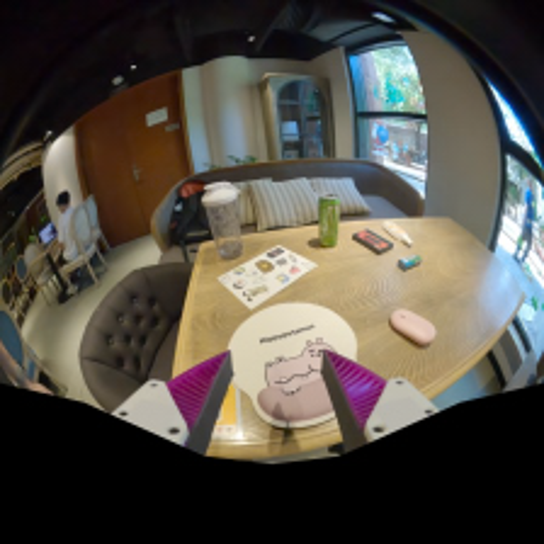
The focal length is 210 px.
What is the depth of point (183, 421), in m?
0.067
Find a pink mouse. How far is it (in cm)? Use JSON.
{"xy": [414, 326], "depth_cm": 32.6}
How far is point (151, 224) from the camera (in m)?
1.139
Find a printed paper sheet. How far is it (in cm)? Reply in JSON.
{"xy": [263, 275], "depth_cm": 53.0}
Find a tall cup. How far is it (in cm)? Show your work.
Pixel: (224, 217)
Opposite edges: (210, 221), (239, 220)
Size in pixels = √((239 - 210)² + (221 - 220)²) = 29 px
Real size ≈ 7.7 cm
Distance = focal length × real size / size in pixels = 210 × 7.7 / 29 = 55.8 cm
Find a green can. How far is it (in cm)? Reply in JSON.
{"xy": [329, 222], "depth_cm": 56.1}
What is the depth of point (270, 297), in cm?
46.6
